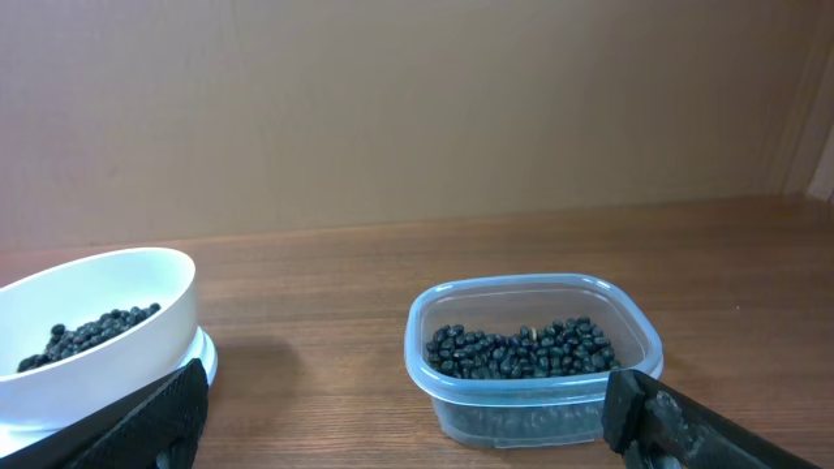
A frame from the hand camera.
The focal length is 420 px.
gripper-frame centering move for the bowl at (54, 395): left 217 millimeters, then down 123 millimeters
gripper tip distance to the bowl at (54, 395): 275 millimeters
